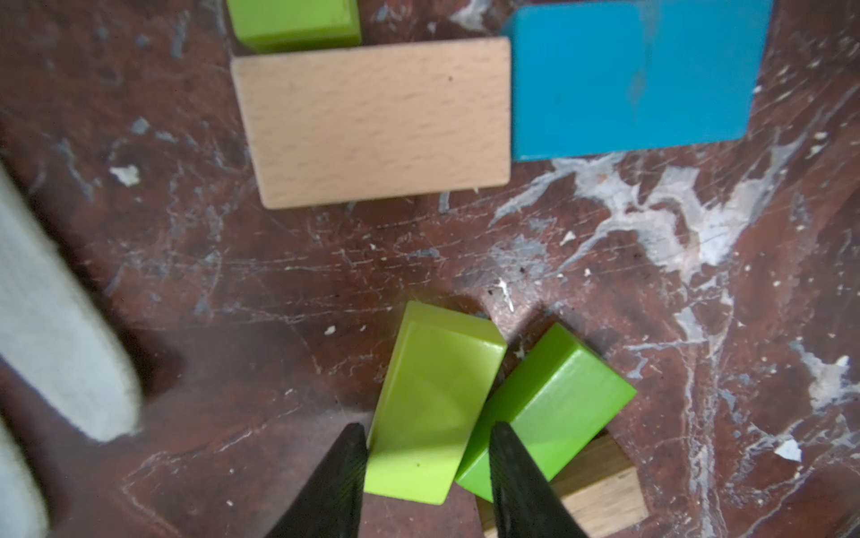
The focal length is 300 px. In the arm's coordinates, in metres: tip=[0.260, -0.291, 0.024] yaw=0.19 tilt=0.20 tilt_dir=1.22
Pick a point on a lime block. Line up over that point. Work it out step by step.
Lime block: at (433, 400)
Where the gripper would land: (428, 438)
Error right in the picture ≈ 0.002 m
Error up in the picture ≈ 0.015 m
Picture right, in the arm's axes = (cos(yaw), sin(yaw)) = (cos(0.19), sin(0.19)) = (0.982, 0.189)
Picture up, in the arm's axes = (-sin(yaw), cos(yaw)) = (-0.189, 0.982)
Move = error right · picture right + error up · picture up = 0.002 · (0.982, 0.189) + 0.015 · (-0.189, 0.982) = (-0.001, 0.015) m
New position = tip + move = (0.260, -0.291) + (-0.001, 0.015) = (0.259, -0.276) m
Distance to move = √((-0.001)² + 0.015²) = 0.015 m
Already lined up (within 0.02 m)? 0.015 < 0.02, so yes
